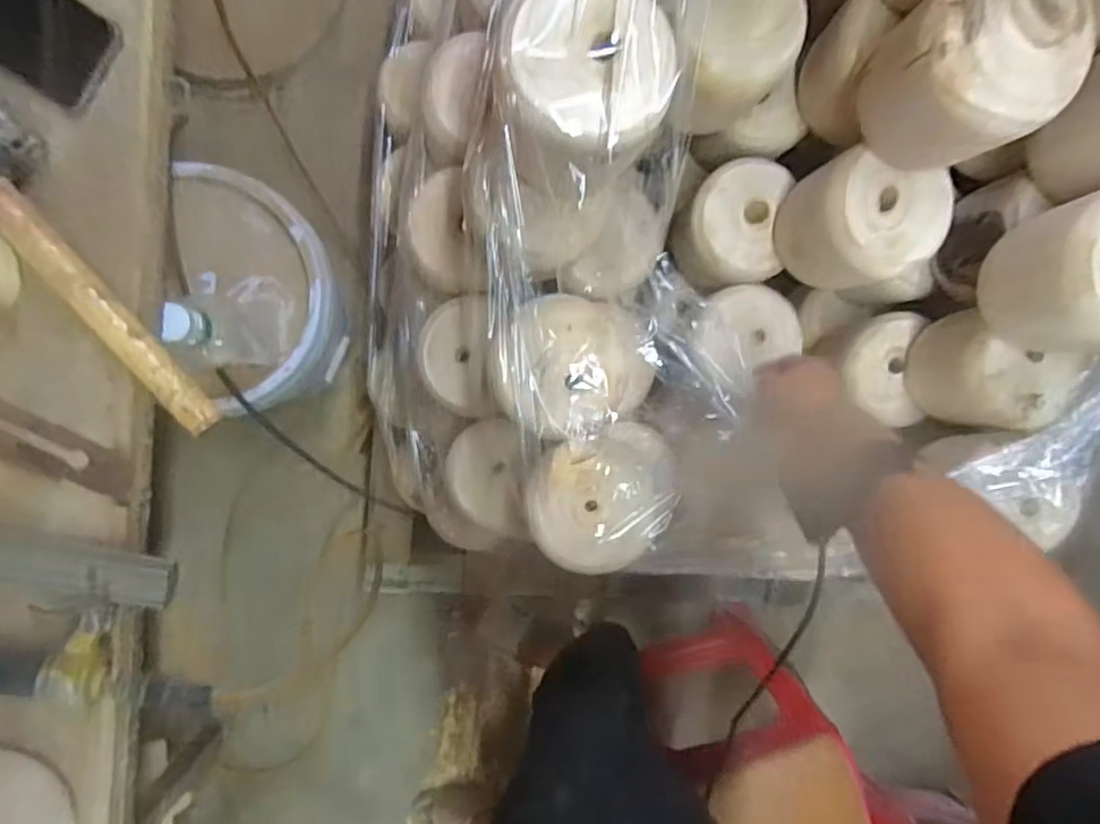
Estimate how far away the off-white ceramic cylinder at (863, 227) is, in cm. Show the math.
Endpoints: (775, 219), (952, 218)
True span ≈ 18.9 cm
Apparent span = √((952 − 775)² + (219 − 218)²) = 177 px
Focal length ≈ 670 px
Depth = focal length × true span / apparent span = 670 × 18.9 / 177 = 71.5 cm
